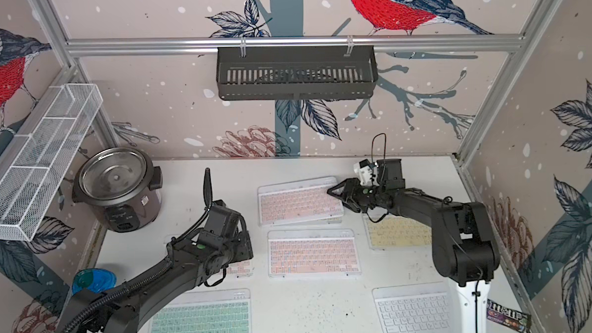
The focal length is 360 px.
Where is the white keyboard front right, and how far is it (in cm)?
(410, 314), 88.3 cm
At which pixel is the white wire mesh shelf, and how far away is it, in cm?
(12, 211), 70.9 cm
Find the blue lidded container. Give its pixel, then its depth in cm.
(97, 279), 84.8 cm
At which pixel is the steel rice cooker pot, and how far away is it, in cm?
(124, 193), 91.7 cm
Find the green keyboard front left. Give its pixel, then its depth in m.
(204, 321), 0.879 m
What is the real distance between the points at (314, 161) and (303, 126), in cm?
13.7
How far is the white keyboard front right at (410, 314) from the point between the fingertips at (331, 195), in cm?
38.4
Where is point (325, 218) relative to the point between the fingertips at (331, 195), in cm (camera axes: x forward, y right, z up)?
-1.4, -2.0, -7.0
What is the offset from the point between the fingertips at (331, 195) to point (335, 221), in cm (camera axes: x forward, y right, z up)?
-1.1, 1.0, -7.7
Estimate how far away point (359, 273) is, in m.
0.961
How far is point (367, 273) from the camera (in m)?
0.961
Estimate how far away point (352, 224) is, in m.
1.063
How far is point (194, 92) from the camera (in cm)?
109.3
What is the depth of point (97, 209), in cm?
97.0
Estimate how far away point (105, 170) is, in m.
0.993
